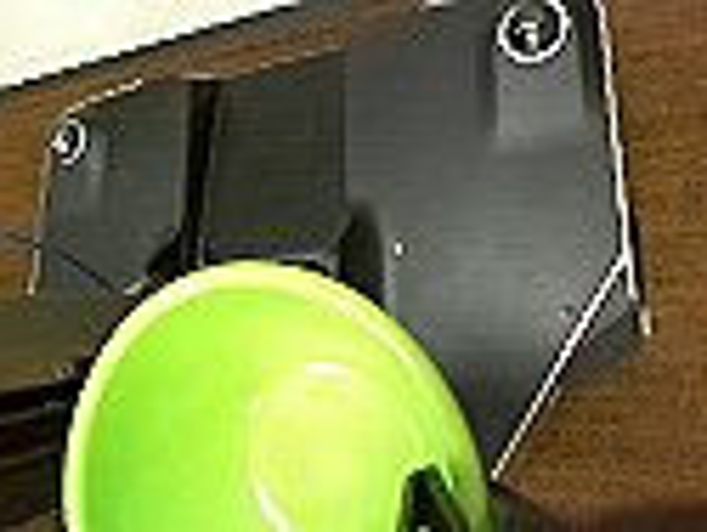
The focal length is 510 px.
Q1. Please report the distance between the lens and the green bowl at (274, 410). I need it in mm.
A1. Around 179 mm

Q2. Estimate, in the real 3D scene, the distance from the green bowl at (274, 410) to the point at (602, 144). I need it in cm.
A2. Around 33.6 cm

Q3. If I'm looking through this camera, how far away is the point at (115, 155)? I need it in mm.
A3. Around 608 mm

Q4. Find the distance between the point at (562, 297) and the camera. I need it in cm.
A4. Around 38.2 cm

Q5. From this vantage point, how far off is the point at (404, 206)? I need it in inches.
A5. Around 17.5 in

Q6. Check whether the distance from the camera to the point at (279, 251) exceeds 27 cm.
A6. Yes

